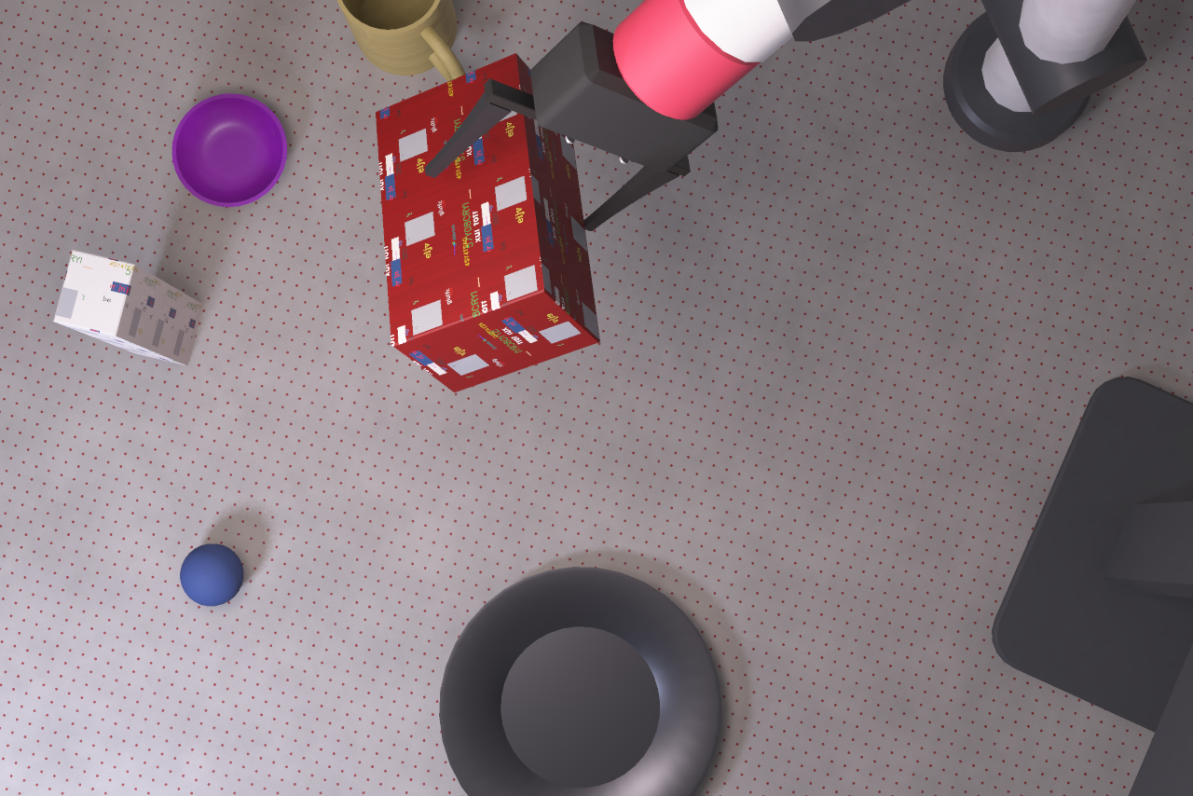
depth of the ball at (212, 574) = 1145 millimeters.
the box at (128, 308) depth = 1030 millimeters.
distance the ball at (212, 574) to the mug at (408, 41) = 381 millimeters.
viewer distance to the surface at (636, 765) = 1173 millimeters.
the surface at (612, 184) distance to camera = 1210 millimeters.
point-to-point distance the box at (128, 308)–the plate at (580, 692) = 402 millimeters.
the plate at (580, 692) camera range = 1177 millimeters.
